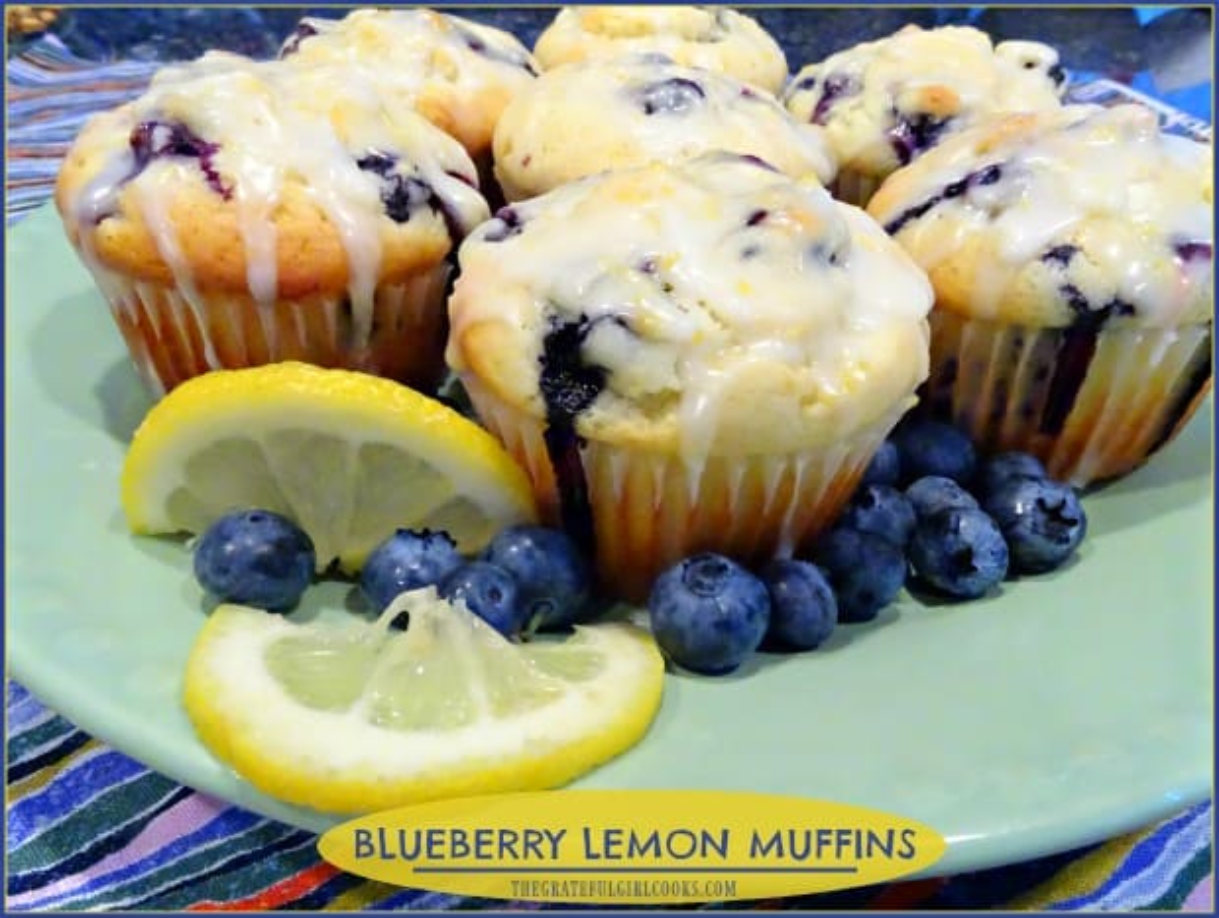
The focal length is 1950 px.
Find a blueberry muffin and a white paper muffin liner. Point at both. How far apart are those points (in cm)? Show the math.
Blueberry muffin: at (687, 354), depth: about 27.8 cm
White paper muffin liner: at (687, 496), depth: about 29.0 cm
Gap across the image: about 2.0 cm
Depth gap = 29.0 - 27.8 = 1.2 cm
Distance = sqrt(gap across the image^2 + depth gap^2) = sqrt(2.0^2 + 1.2^2) = 2.3 cm
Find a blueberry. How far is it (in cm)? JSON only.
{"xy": [254, 559], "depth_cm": 28.1}
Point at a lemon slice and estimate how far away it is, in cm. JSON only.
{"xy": [413, 702], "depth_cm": 25.5}
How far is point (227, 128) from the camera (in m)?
0.31
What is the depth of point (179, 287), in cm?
31.5
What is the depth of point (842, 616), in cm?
29.1
